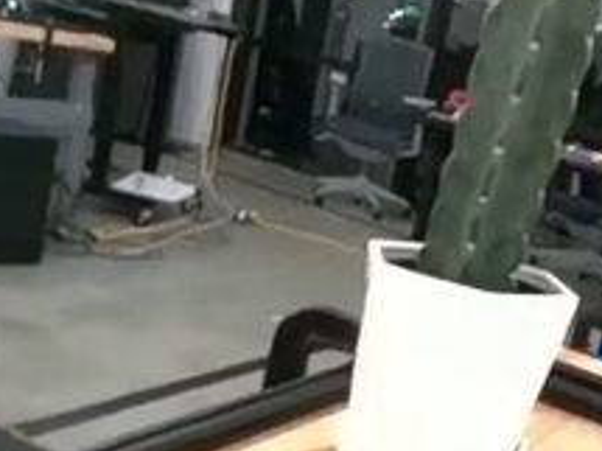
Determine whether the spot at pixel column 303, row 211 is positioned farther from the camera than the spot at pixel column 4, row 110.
Yes

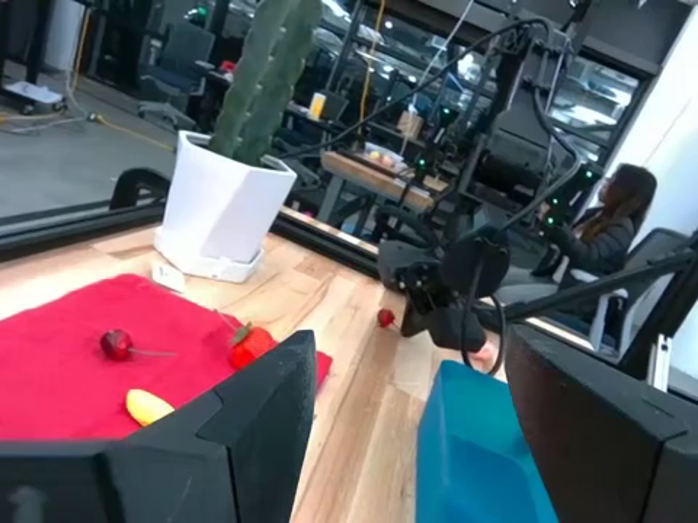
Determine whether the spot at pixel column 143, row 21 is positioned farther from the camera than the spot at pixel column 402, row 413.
Yes

